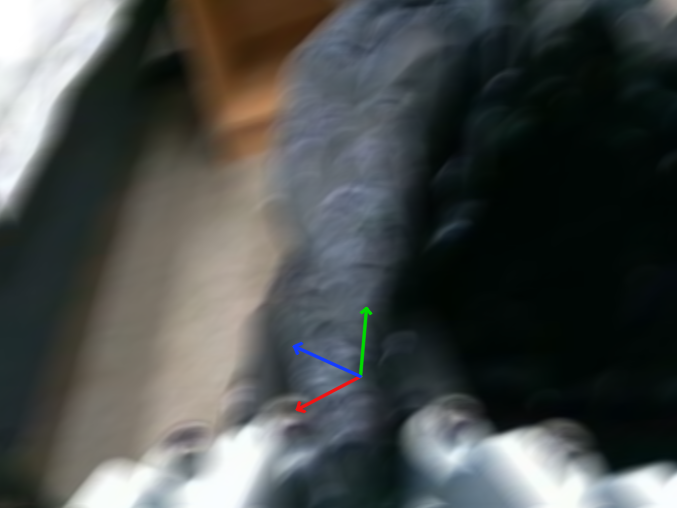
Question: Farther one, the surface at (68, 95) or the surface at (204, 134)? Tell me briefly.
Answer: the surface at (204, 134)

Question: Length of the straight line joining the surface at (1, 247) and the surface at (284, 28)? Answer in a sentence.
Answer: It's about 33.3 inches.

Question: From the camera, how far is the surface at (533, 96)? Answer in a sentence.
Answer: The surface at (533, 96) sits about 6.7 inches away.

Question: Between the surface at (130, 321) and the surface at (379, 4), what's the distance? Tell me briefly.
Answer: approx 30.5 inches

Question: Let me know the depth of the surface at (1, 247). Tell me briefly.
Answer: Roughly 18.9 inches from the viewpoint.

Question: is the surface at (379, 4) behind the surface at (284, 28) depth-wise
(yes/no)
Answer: no

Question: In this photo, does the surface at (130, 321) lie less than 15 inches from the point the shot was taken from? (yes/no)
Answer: no

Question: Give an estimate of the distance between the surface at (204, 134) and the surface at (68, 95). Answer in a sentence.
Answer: I'd say 19.7 inches.

